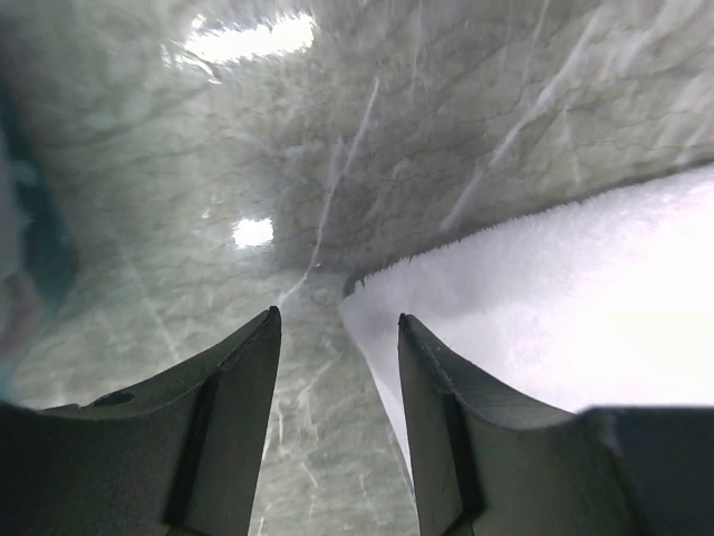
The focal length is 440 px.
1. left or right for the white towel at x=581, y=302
right
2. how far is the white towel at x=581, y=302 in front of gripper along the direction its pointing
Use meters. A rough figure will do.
0.02
